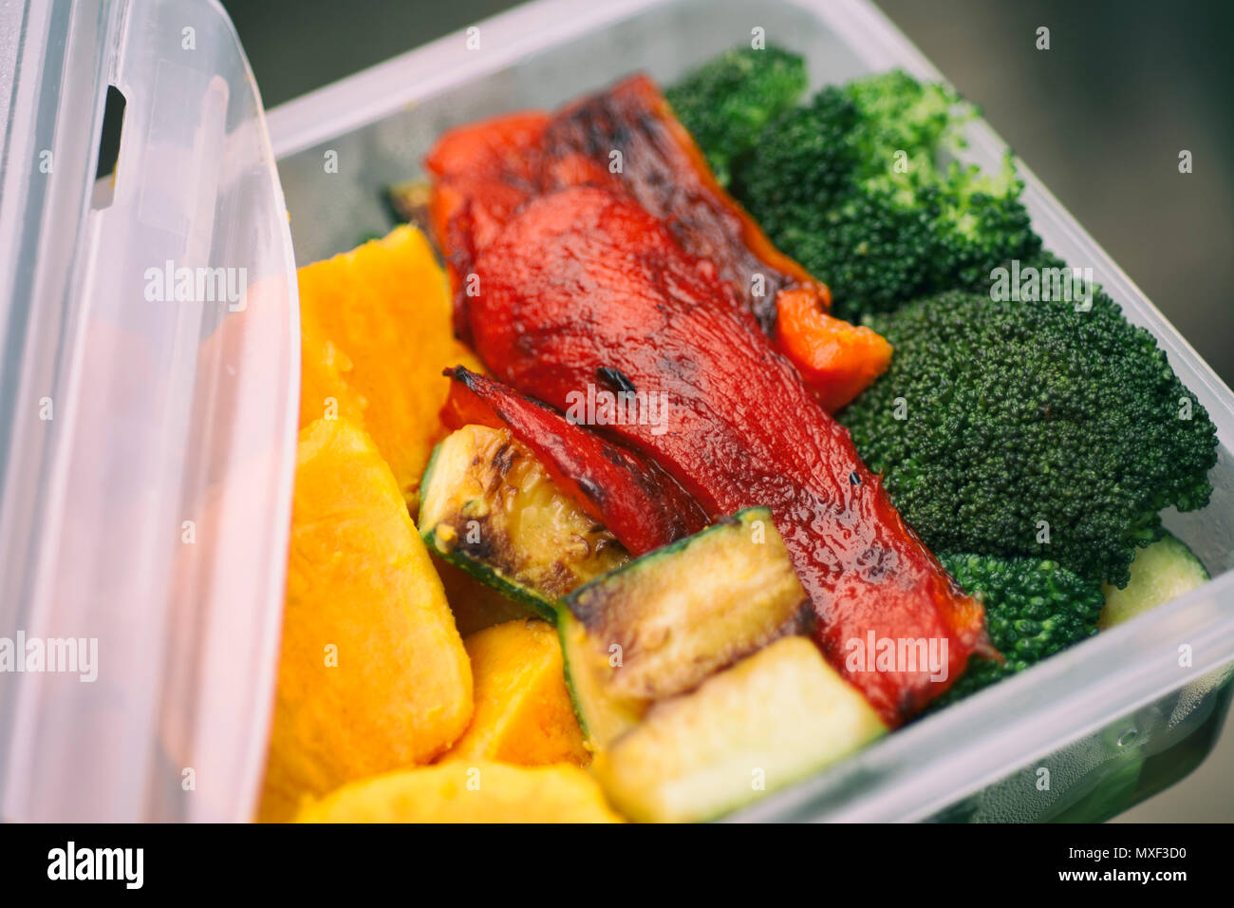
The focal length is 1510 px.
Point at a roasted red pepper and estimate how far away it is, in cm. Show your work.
Pixel: (717, 420)
Opposite edges: (517, 217), (962, 665)
Apparent span = √((962 - 517)² + (665 - 217)²) = 631 px
Real span ≈ 9.4 cm
Distance from the camera = focal length × real span / apparent span = 1510 × 9.4 / 631 = 22.5 cm
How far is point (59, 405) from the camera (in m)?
0.199
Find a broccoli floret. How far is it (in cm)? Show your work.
Pixel: (1031, 430)
Opposite edges: (871, 386), (1208, 482)
Apparent span = √((1208 - 871)² + (482 - 386)²) = 350 px
Real span ≈ 5.2 cm
Distance from the camera = focal length × real span / apparent span = 1510 × 5.2 / 350 = 22.4 cm
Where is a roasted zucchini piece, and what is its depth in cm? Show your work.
Pixel: (737, 738)
Opposite edges: (606, 792), (855, 689)
Apparent span = √((855 - 606)² + (792 - 689)²) = 269 px
Real span ≈ 3.4 cm
Distance from the camera = focal length × real span / apparent span = 1510 × 3.4 / 269 = 19.1 cm
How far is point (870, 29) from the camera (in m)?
0.281
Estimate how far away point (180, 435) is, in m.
0.197
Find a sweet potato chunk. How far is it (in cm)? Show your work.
Pixel: (359, 632)
Opposite edges: (356, 427), (359, 776)
Apparent span = √((359 - 356)² + (776 - 427)²) = 349 px
Real span ≈ 4.7 cm
Distance from the camera = focal length × real span / apparent span = 1510 × 4.7 / 349 = 20.3 cm
